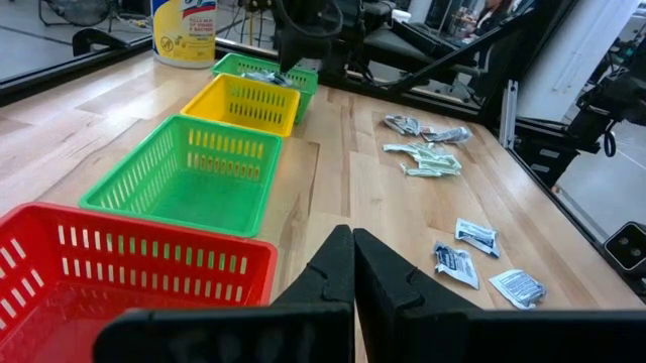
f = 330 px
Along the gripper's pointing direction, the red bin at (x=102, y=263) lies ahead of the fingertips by 100 millimeters.
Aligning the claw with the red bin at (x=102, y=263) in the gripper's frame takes 169 millimeters left and 76 millimeters down.
